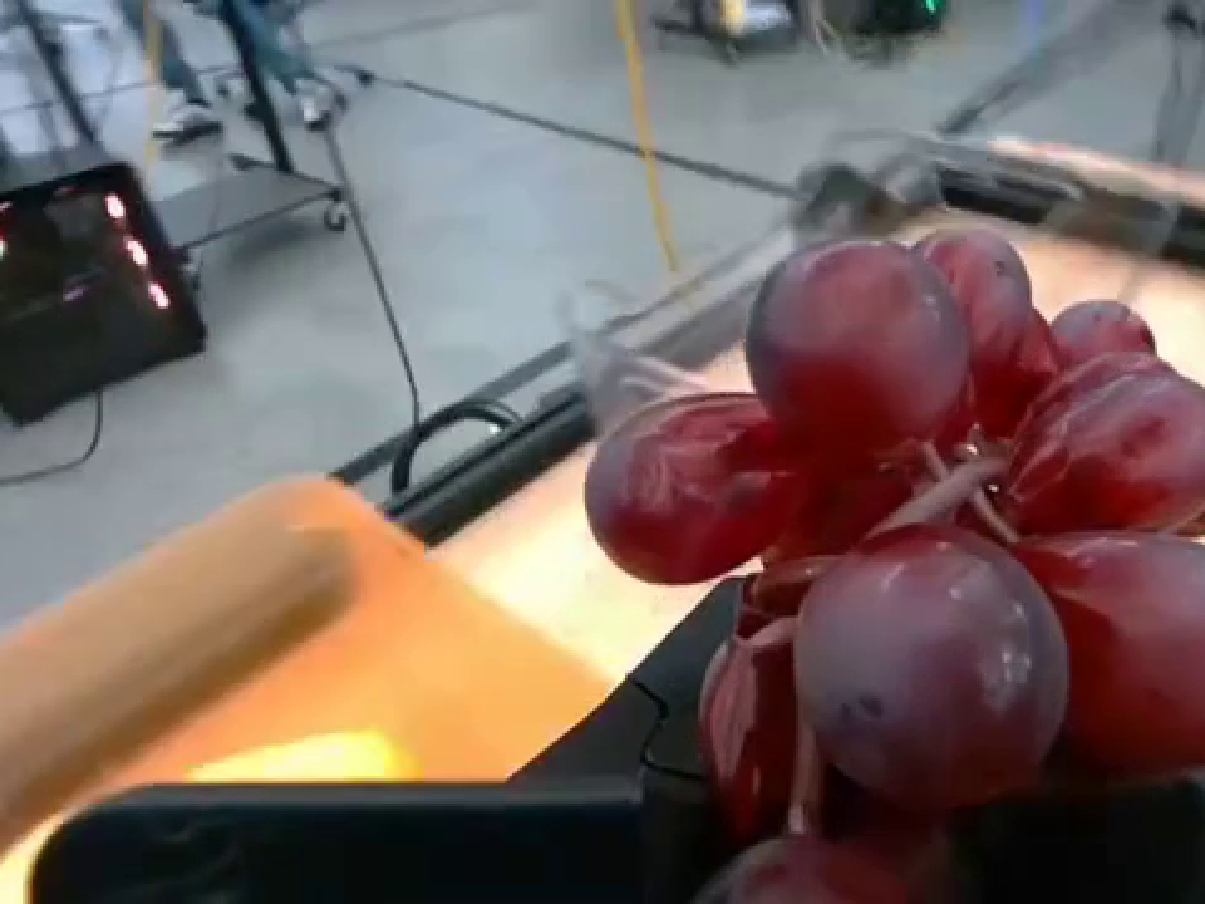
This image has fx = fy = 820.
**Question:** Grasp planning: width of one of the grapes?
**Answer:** That'd be about 0.8 inches.

